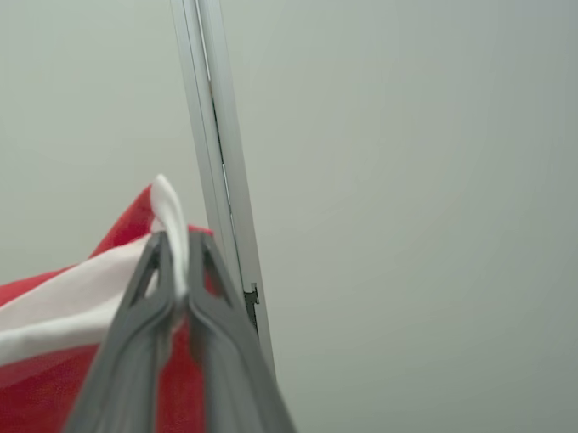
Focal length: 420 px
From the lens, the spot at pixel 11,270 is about 67.2 cm away.
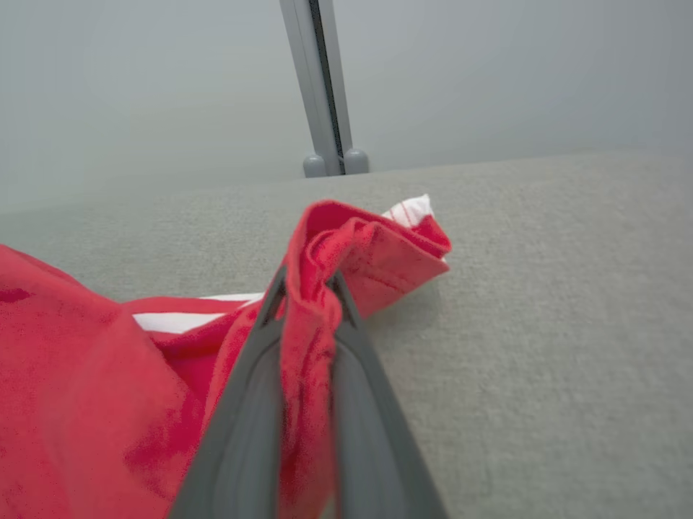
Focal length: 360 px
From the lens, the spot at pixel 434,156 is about 57.3 cm away.
